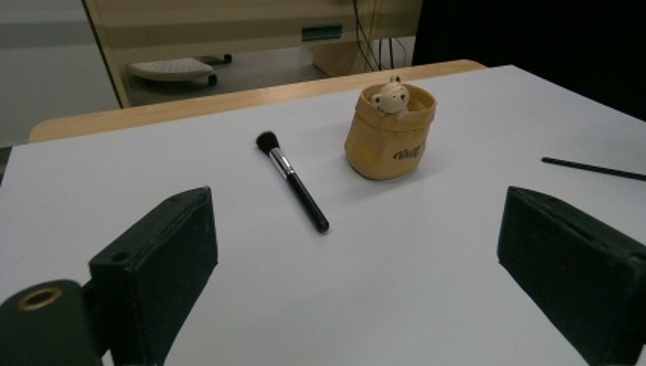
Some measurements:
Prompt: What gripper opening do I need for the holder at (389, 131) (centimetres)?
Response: Somewhere near 7.8 cm.

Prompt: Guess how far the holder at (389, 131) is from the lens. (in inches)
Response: Depth: 12.2 in.

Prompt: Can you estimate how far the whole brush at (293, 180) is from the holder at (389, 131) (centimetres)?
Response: Straight line: 10.2 cm.

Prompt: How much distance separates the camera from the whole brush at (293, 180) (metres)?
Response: Approximately 0.320 m.

